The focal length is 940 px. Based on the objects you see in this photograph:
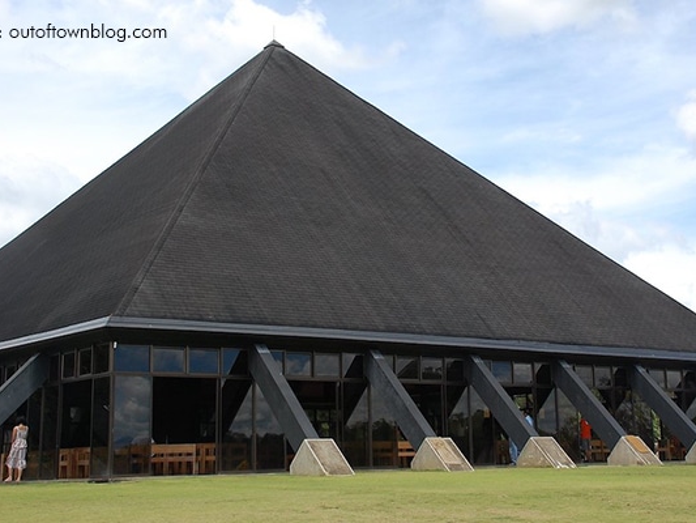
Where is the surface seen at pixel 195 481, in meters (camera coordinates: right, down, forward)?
(-3.20, 4.61, 19.88)

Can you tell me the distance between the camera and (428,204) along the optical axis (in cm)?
3467

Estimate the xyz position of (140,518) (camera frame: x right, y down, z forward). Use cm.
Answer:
(-261, 323, 1196)

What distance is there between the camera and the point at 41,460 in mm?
25589

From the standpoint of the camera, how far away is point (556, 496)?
1439cm

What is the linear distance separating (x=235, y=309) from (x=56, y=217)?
1833 centimetres

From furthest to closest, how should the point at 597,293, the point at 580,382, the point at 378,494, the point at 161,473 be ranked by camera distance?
the point at 597,293, the point at 580,382, the point at 161,473, the point at 378,494

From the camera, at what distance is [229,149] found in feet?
100

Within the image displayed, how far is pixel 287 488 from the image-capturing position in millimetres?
16736

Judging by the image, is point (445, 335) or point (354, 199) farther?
point (354, 199)

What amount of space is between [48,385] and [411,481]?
12.0 meters

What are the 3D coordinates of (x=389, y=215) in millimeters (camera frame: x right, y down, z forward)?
(1439, -1594, 32344)

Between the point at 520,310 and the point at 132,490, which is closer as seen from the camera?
the point at 132,490

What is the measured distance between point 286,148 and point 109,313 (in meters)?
11.7

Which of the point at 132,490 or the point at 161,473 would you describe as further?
the point at 161,473

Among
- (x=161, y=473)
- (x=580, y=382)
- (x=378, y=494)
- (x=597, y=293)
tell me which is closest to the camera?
(x=378, y=494)

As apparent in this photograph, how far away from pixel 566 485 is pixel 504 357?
12.6 m

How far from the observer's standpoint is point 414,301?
92.2ft

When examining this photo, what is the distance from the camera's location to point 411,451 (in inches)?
1050

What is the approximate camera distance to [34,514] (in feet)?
43.4

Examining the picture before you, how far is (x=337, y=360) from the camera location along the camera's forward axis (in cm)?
2604

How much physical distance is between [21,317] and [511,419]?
14704mm

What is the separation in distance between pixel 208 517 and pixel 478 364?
16.9 metres
